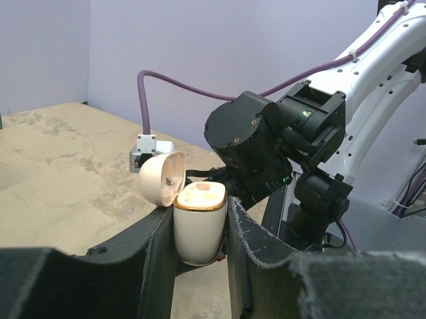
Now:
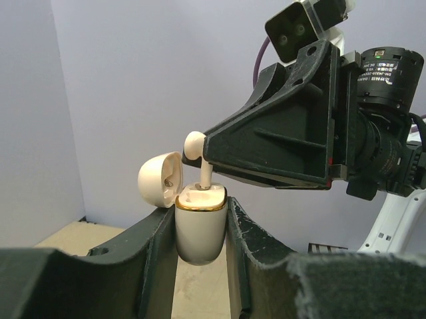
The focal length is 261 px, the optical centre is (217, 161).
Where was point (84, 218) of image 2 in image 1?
[86, 103]
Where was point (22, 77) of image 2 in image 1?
out of view
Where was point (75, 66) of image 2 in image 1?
out of view
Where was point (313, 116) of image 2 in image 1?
moved
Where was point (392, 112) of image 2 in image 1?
moved
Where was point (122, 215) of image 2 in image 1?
[123, 108]
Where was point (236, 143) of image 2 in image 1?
moved
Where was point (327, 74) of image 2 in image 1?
moved
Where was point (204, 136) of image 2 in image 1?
moved
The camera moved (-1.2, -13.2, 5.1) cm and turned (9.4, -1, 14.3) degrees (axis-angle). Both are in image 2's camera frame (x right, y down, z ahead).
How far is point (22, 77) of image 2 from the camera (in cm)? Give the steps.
In image 1: out of view, so can't triangulate
Depth ≈ 64.1 cm
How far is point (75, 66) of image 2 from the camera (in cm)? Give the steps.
In image 1: out of view, so can't triangulate
Depth ≈ 74.1 cm
